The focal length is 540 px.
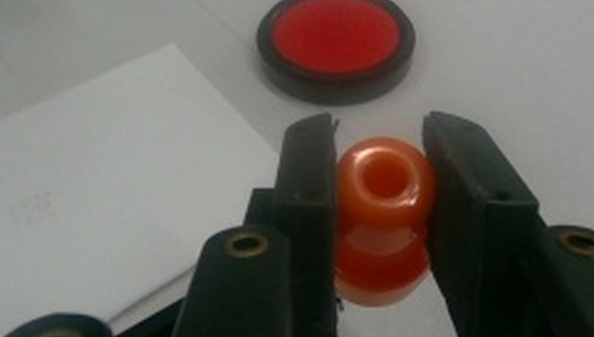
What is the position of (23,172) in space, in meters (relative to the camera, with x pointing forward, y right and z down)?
(0.209, -0.102, 0.001)

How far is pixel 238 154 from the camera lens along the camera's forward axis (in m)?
0.208

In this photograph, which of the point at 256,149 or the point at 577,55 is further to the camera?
the point at 577,55

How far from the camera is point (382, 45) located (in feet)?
0.737

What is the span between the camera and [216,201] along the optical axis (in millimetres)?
195

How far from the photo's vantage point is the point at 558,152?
199mm

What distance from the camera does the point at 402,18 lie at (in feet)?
0.768

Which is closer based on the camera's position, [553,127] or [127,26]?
[553,127]

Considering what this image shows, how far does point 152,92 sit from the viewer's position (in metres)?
0.232

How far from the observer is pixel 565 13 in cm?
25.1

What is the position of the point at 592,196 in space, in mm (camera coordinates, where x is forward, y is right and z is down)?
(186, 106, 10)

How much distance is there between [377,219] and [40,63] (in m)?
0.213

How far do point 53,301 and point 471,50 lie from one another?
192 millimetres

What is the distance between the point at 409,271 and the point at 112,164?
146 mm

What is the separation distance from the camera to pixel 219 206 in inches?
7.64

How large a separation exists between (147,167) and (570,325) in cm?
17.3

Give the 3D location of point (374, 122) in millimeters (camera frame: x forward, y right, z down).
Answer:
(214, 32, -19)

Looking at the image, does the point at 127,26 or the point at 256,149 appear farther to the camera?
the point at 127,26

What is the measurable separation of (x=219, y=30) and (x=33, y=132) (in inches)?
3.62

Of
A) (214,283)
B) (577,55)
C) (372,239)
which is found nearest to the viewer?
(214,283)

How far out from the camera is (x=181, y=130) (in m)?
0.217

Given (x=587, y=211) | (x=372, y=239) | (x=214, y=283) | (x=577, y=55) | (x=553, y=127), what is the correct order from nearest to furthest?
(x=214, y=283)
(x=372, y=239)
(x=587, y=211)
(x=553, y=127)
(x=577, y=55)
